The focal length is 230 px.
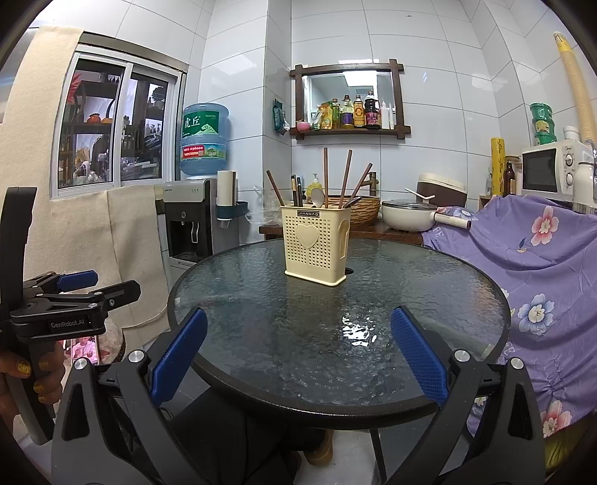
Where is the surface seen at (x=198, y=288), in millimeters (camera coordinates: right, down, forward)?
(-209, 99, 446)

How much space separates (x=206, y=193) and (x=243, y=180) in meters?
0.279

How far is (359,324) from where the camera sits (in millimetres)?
320

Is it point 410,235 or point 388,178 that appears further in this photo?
point 388,178

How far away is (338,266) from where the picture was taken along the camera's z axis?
457 mm

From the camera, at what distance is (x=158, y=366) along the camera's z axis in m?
0.064

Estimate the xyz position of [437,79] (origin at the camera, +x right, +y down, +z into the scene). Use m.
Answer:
(0.917, -1.065, 1.020)

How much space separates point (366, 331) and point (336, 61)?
166.2cm

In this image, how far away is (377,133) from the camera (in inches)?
48.98

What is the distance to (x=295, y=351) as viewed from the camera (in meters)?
0.266

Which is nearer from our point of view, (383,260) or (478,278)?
(478,278)

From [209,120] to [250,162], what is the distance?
1.068 feet

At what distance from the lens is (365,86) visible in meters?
1.220

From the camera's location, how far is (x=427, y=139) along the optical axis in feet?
3.836

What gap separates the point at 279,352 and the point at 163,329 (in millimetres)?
1208

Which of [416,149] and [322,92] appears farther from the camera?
[322,92]

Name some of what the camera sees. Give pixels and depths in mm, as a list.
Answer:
- white pot [410, 216]: 915 mm
- woven basket [364, 211]: 1048 mm

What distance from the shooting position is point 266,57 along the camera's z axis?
1010 millimetres
